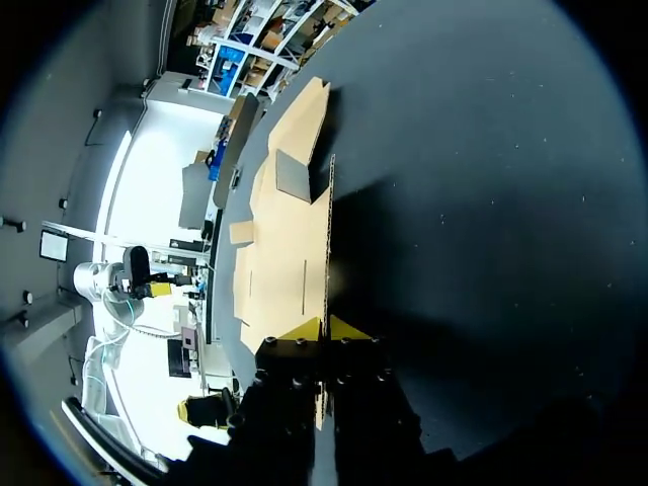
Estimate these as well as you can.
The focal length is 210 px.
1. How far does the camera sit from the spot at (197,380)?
2288 mm
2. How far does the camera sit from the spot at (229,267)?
515 mm
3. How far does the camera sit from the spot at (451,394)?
69 mm
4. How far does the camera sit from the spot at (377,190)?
135 mm
